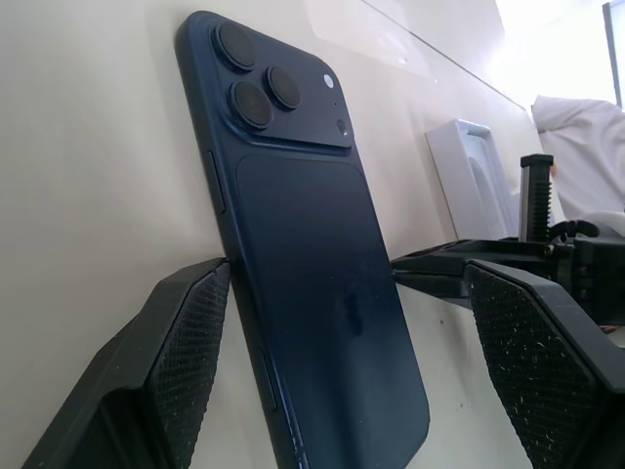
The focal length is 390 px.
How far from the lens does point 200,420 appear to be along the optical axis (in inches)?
3.05

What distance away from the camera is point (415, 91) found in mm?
262

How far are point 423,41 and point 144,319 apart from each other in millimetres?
313

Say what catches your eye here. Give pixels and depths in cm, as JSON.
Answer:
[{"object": "phone", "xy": [313, 293], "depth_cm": 11.9}]

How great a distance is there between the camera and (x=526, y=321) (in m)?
0.073

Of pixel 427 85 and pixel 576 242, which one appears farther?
pixel 427 85

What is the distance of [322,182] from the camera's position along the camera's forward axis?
139 mm

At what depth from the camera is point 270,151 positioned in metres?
0.121

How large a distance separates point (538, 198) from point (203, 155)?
6.40 inches

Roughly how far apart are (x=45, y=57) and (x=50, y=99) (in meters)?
0.010

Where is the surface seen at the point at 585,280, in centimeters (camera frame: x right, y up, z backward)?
(11.4, -1.8, -15.8)

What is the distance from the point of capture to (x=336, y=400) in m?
0.115

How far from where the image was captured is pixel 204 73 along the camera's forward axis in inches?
4.31

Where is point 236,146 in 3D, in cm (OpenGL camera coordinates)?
(-2.2, 2.7, -11.1)

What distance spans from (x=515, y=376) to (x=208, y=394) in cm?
6.4

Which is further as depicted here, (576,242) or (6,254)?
(576,242)

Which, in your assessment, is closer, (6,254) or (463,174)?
(6,254)

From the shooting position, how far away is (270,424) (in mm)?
102
